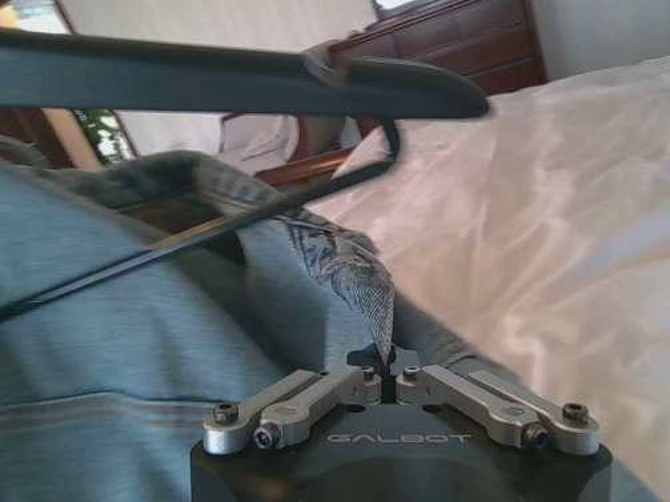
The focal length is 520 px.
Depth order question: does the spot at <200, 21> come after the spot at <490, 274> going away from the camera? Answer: Yes.
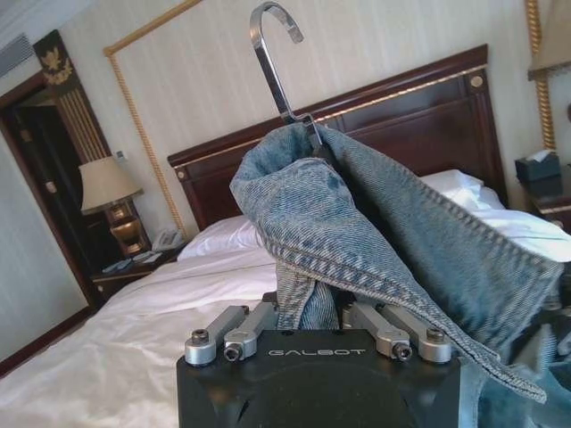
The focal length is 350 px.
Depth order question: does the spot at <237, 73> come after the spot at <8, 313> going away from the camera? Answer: No.
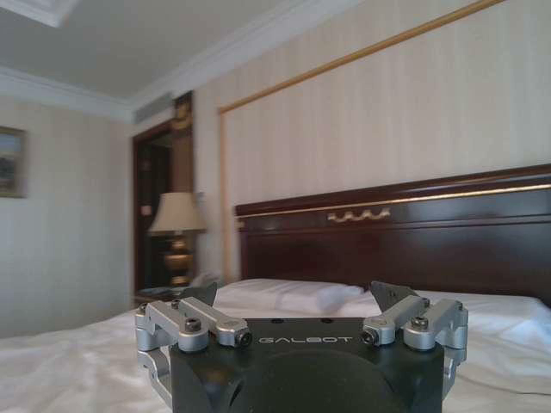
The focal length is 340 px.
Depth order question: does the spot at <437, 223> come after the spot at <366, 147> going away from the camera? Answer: No.
